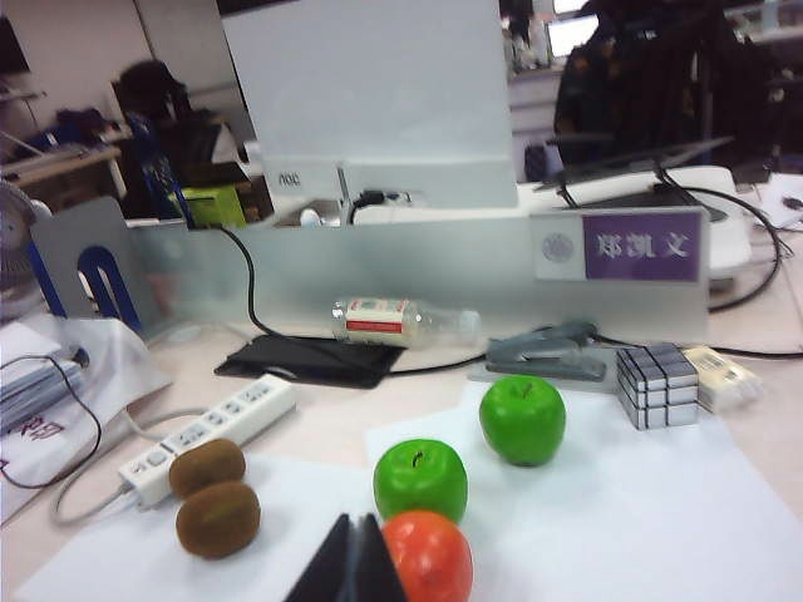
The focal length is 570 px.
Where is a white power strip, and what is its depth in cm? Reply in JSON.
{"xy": [260, 401], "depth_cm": 66.6}
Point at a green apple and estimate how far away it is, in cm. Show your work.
Position in the image: (419, 475)
Edge pixels: (374, 477), (466, 482)
Apparent size = sqrt((466 - 374)^2 + (482 - 477)^2) = 92 px
Real size ≈ 7.7 cm
Depth = focal length * real size / apparent size = 570 * 7.7 / 92 = 47.7 cm
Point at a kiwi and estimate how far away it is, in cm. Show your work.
Position in the image: (218, 519)
Edge pixels: (203, 489), (234, 551)
Apparent size = sqrt((234 - 203)^2 + (551 - 489)^2) = 69 px
Real size ≈ 6.0 cm
Depth = focal length * real size / apparent size = 570 * 6.0 / 69 = 49.6 cm
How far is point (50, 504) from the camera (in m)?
0.618
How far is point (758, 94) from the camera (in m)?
2.909
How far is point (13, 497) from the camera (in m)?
0.617
